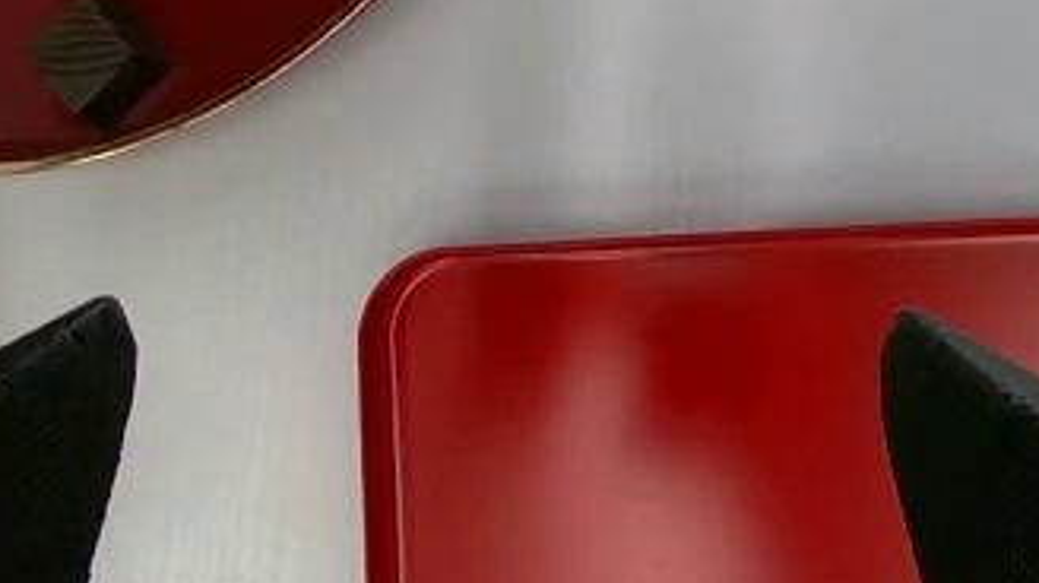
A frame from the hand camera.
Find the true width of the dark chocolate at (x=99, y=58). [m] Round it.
0.03 metres

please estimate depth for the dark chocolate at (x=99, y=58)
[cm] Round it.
30 centimetres

